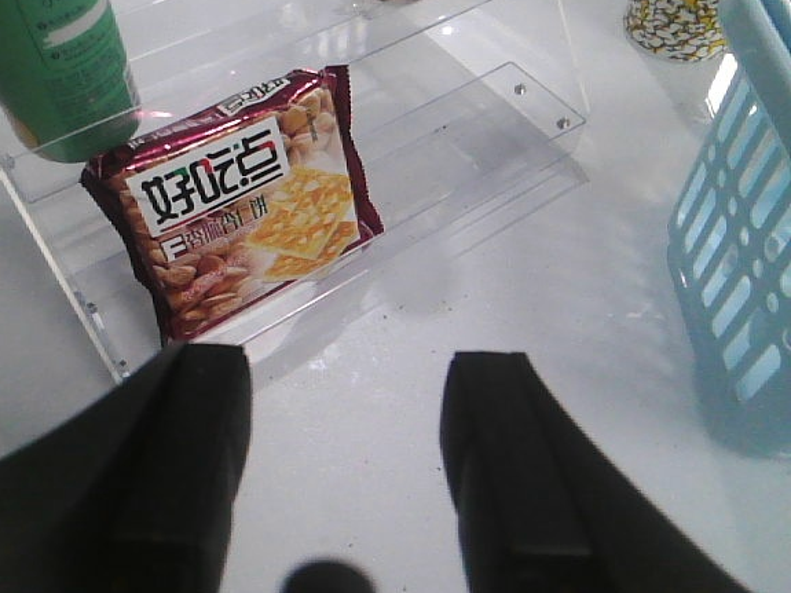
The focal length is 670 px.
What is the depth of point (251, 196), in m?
0.355
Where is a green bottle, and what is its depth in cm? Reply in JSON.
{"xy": [28, 0], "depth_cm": 27.8}
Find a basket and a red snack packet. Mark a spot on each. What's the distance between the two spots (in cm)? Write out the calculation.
Basket: at (731, 219), depth: about 35.5 cm
Red snack packet: at (235, 200), depth: about 35.0 cm
Difference across the image: about 25.8 cm
Depth difference = 35.5 - 35.0 = 0.5 cm
Total distance = sqrt(difference across the image^2 + depth difference^2) = sqrt(25.8^2 + 0.5^2) = 25.8 cm
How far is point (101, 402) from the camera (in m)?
0.093
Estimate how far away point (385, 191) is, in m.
0.475
